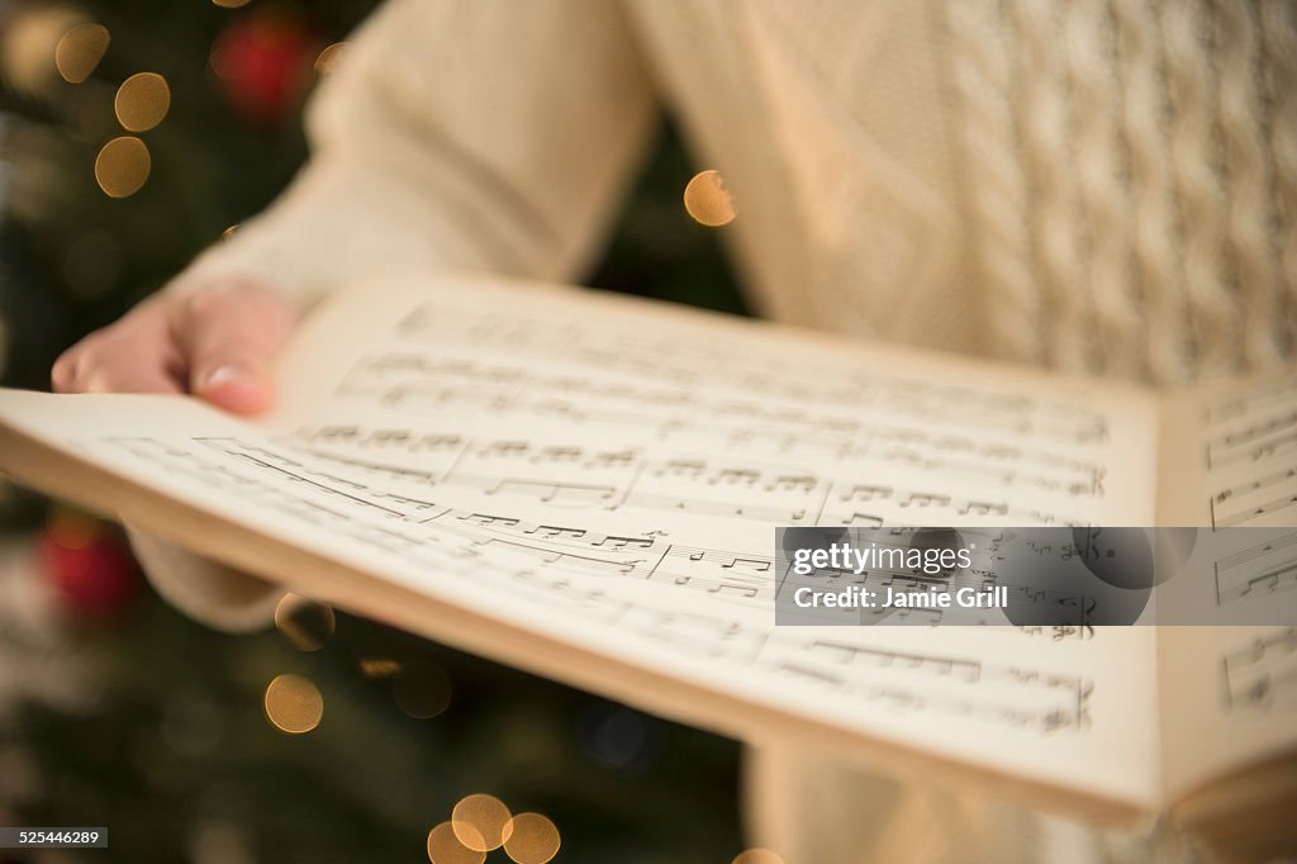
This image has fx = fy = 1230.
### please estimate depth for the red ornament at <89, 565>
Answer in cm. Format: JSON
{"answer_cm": 64.8}

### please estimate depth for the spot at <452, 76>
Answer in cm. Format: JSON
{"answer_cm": 42.7}

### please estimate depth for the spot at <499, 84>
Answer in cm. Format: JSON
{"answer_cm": 43.3}

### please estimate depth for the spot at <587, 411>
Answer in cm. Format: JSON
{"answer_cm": 30.3}

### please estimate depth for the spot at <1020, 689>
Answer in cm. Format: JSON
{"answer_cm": 22.5}

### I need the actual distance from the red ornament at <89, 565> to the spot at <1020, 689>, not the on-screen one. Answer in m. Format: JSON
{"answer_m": 0.559}

